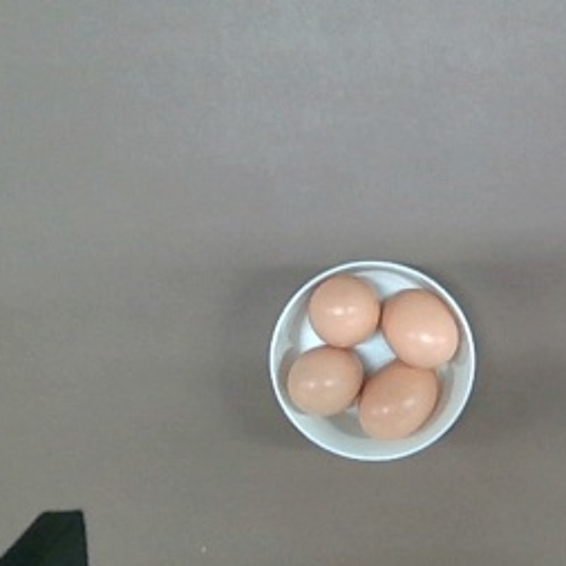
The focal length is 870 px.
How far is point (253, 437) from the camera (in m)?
0.557
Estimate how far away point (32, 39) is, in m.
0.529
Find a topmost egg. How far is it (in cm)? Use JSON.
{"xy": [343, 307], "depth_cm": 49.4}
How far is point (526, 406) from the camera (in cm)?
55.4
